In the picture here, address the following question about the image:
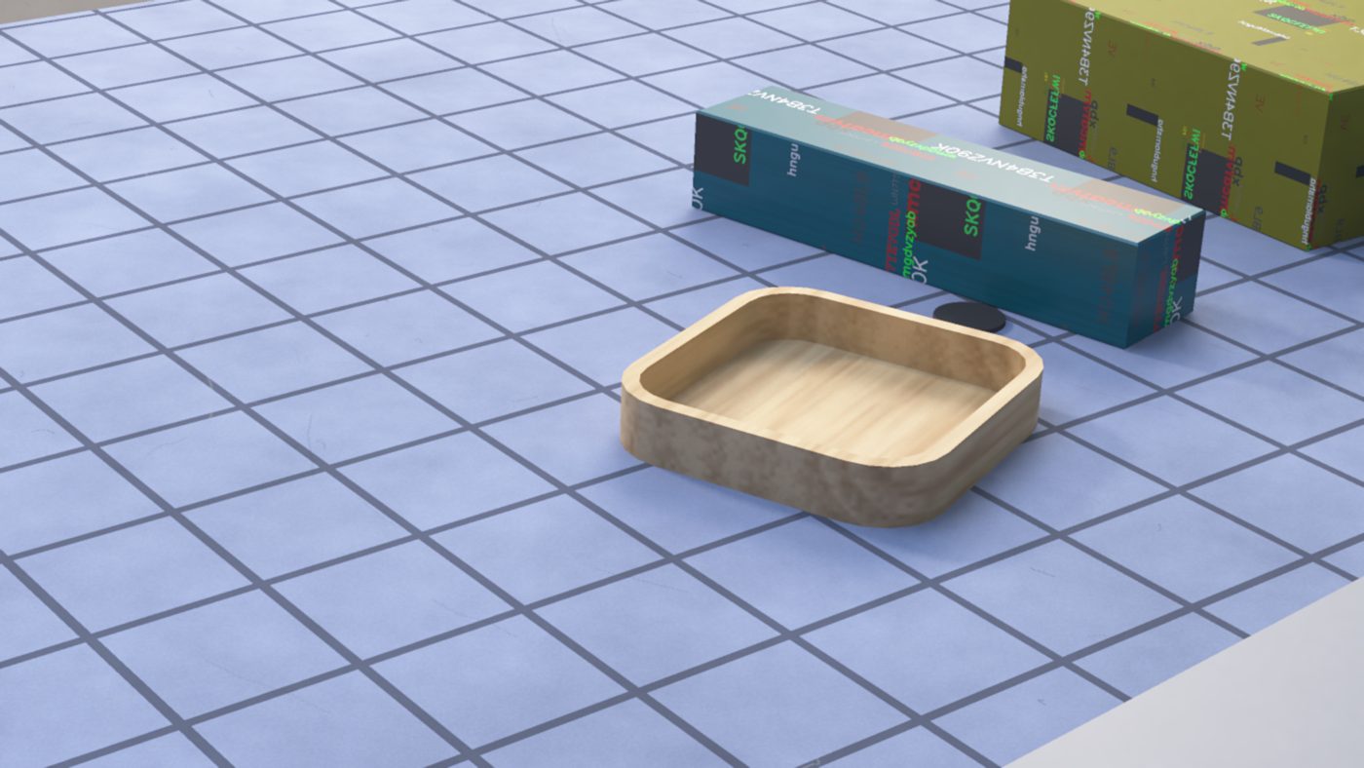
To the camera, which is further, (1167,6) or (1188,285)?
(1167,6)

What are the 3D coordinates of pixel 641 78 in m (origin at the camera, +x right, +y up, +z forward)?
(-0.017, 0.130, 1.080)

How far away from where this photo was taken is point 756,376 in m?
0.80

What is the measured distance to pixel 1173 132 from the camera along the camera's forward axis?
3.159 feet

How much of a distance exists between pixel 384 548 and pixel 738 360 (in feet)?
0.53

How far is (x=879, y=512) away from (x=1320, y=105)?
29.0 centimetres

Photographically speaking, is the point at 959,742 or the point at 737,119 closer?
the point at 959,742

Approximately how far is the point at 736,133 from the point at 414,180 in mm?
128

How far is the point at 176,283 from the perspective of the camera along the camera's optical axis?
0.85 meters

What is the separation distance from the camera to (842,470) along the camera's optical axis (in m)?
0.71

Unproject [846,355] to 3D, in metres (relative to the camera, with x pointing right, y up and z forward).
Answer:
(0.053, 0.009, 0.815)

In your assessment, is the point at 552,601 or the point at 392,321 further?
the point at 392,321

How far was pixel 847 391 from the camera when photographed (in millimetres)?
789

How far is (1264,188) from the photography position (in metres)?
0.93

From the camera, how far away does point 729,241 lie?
0.91 m

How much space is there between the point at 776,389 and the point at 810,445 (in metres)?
0.07

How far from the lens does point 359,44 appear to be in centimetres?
110.8
